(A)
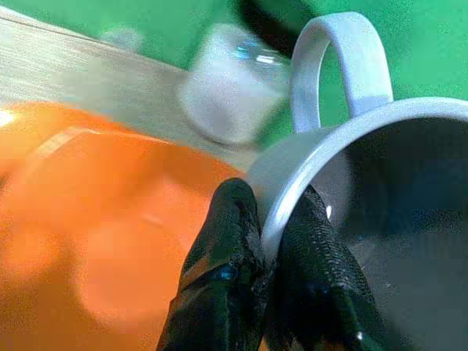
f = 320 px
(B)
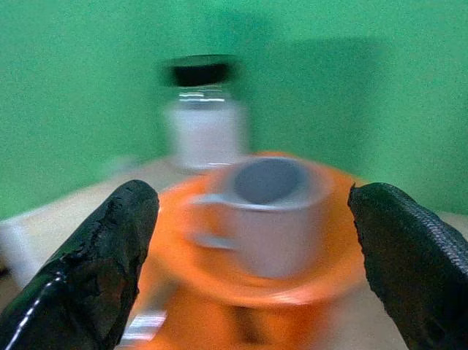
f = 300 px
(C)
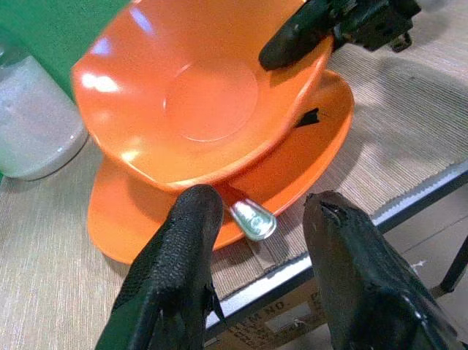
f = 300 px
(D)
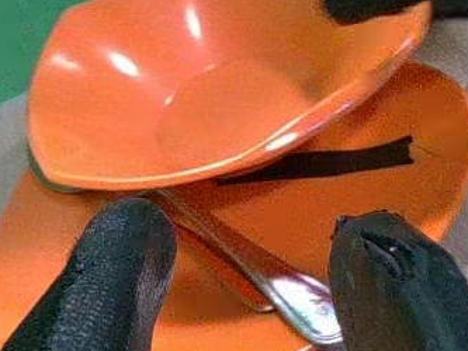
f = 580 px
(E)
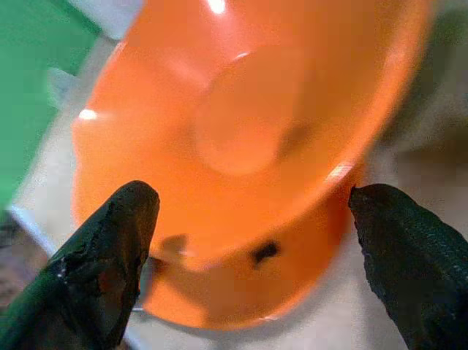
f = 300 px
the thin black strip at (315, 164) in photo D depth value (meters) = 0.254
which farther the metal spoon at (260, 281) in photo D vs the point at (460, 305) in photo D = metal spoon at (260, 281) in photo D
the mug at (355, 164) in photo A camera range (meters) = 0.132
